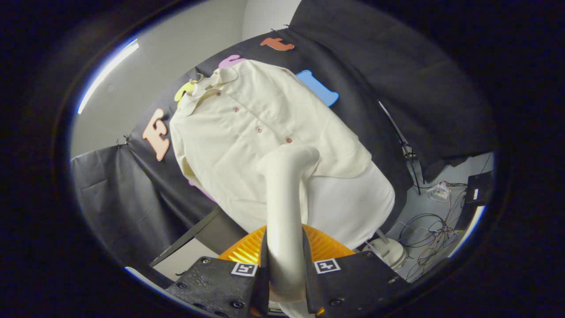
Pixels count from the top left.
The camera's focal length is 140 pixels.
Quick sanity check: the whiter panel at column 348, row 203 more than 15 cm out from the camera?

Yes.

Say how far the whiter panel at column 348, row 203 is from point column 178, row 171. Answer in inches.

Looks like 34.4 in.

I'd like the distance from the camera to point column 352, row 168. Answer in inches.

It's roughly 13.0 in from the lens.

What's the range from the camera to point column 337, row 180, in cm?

33.7 cm.

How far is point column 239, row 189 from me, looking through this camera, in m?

That's 0.338 m.

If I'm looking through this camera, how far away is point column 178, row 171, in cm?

Depth: 68.4 cm.

